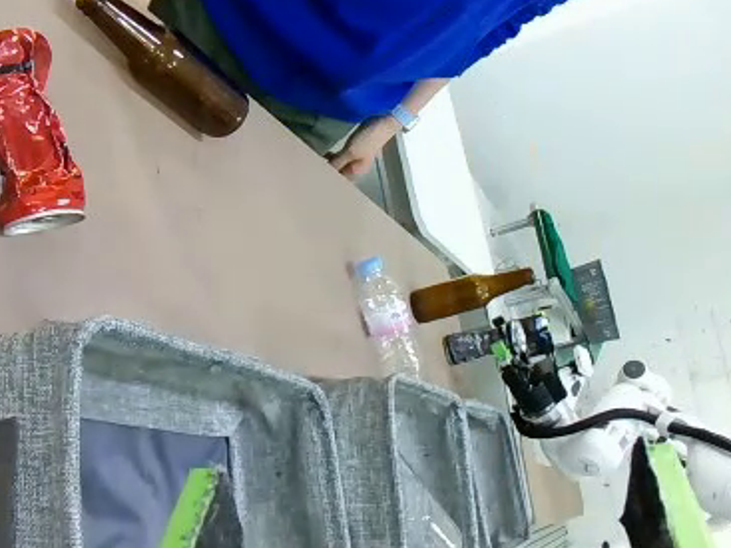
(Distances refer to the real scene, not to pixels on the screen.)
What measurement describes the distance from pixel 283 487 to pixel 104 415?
17.8 centimetres

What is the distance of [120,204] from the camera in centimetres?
51.0

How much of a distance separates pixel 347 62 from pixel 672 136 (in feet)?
8.790

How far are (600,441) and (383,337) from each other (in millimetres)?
485

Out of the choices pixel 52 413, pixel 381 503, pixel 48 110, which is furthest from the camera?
pixel 381 503

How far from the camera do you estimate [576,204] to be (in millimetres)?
3665

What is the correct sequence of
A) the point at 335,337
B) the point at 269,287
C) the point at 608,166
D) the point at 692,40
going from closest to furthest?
the point at 269,287 < the point at 335,337 < the point at 692,40 < the point at 608,166

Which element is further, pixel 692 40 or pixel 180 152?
pixel 692 40

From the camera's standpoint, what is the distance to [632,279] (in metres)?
3.714

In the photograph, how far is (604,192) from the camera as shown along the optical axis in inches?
139.61

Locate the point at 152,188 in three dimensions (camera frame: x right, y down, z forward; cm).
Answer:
(-16.8, -6.8, 55.4)

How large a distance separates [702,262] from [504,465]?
9.552 feet

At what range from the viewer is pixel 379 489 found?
1.909 ft

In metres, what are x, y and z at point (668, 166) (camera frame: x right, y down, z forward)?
(1.497, -0.526, 3.333)

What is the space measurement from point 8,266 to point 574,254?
3.738m

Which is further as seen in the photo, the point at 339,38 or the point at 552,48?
the point at 552,48

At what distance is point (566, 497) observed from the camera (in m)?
2.536

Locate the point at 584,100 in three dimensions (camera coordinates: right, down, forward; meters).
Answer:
(0.890, -0.694, 2.775)

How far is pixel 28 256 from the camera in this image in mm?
412

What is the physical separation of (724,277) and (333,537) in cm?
354.7

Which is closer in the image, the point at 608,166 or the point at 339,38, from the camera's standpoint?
the point at 339,38

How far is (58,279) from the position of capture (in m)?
0.431

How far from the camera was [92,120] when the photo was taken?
1.654 ft
